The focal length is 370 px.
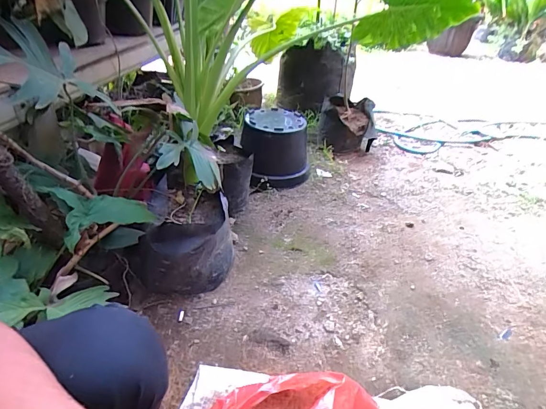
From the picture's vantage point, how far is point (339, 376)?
2.014 feet

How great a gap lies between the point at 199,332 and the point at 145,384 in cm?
60.5

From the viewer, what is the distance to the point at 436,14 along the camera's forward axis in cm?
95.9

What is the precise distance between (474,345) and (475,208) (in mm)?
658

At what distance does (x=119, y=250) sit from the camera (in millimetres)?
856

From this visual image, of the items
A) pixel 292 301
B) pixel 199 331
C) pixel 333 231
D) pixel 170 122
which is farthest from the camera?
pixel 333 231

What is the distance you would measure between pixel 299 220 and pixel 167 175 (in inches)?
18.16

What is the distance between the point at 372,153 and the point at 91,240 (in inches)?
50.14

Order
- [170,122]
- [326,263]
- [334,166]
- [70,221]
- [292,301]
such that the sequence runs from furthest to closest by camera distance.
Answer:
[334,166] → [326,263] → [292,301] → [170,122] → [70,221]

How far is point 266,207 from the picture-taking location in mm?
1318

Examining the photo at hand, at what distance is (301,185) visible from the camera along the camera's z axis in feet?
4.692

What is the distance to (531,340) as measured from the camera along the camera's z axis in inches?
36.86

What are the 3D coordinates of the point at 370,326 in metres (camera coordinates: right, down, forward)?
(0.246, 0.308, 0.932)

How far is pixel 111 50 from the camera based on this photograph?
3.357 ft

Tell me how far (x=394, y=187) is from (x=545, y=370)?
2.587 feet

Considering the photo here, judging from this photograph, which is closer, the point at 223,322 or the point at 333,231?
the point at 223,322

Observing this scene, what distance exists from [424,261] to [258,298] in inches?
21.01

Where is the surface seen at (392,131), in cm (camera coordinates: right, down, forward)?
(61.0, -37.6, 188.9)

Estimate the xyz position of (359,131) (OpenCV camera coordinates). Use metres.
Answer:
(0.389, -0.329, 1.656)

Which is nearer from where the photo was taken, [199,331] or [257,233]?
[199,331]

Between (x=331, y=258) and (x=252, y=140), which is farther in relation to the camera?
(x=252, y=140)

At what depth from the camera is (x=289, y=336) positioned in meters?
0.892

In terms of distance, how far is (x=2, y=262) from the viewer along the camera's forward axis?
65.6 centimetres
